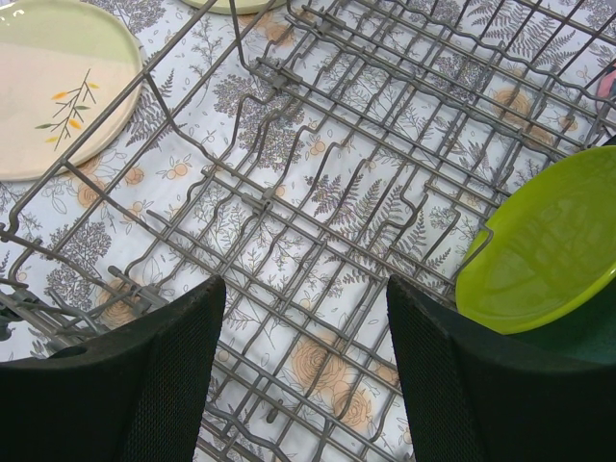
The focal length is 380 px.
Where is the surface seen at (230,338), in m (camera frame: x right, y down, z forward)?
(-0.063, 0.083, 0.305)

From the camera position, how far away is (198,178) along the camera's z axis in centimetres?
34.9

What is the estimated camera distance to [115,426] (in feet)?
0.218

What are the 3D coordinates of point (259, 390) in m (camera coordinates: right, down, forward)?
(-0.037, 0.119, 0.289)

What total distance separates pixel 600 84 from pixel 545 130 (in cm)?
8.9

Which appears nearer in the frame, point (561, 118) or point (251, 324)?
point (251, 324)

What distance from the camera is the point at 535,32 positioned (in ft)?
1.334

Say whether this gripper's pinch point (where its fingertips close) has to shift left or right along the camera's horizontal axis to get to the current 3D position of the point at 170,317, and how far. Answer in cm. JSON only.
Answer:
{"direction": "left", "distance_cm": 3.5}

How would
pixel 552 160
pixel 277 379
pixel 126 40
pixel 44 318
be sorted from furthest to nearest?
1. pixel 126 40
2. pixel 552 160
3. pixel 277 379
4. pixel 44 318

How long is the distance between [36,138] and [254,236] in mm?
228

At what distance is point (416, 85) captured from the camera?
0.374 m

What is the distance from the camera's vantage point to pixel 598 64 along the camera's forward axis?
1.287ft

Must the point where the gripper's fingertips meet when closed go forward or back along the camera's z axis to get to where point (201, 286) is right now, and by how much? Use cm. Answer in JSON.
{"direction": "back", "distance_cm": 2.2}

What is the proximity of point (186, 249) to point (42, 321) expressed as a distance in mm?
124

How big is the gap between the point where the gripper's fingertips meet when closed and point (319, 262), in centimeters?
17.6

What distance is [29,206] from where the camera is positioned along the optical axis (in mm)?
339

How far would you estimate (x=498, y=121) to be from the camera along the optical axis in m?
0.366

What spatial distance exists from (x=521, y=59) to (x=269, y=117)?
0.262 m

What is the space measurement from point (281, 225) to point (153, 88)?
0.147 metres

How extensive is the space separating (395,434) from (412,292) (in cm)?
21.3

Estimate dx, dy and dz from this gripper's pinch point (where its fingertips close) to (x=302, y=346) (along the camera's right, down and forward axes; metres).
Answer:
(-0.003, 0.070, 0.153)

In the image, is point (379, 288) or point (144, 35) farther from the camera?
point (144, 35)

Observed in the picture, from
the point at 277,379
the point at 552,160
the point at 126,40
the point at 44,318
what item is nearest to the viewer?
the point at 44,318

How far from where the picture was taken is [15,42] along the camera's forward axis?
383mm

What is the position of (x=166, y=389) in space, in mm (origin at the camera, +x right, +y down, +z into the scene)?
(-33, 36, 88)

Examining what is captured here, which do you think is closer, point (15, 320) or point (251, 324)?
point (15, 320)

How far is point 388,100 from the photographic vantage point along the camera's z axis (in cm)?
37.5
